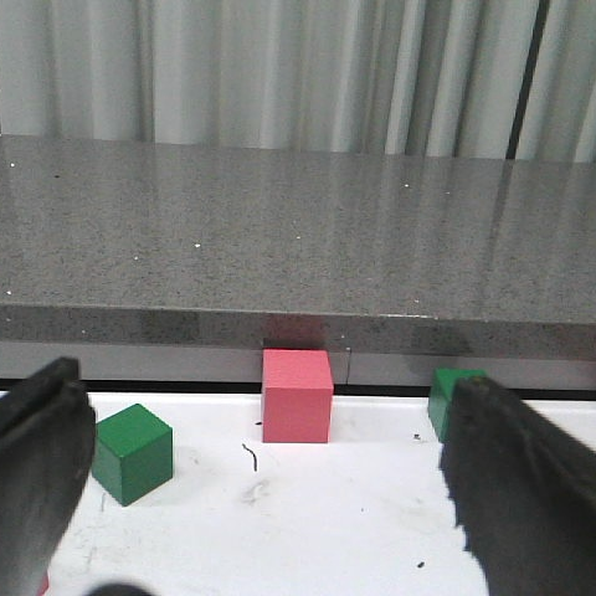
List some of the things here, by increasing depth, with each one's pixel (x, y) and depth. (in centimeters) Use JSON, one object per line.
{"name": "green block", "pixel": [133, 457], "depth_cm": 45.9}
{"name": "red block", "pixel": [297, 385], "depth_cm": 52.3}
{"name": "green block", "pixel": [440, 397], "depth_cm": 55.9}

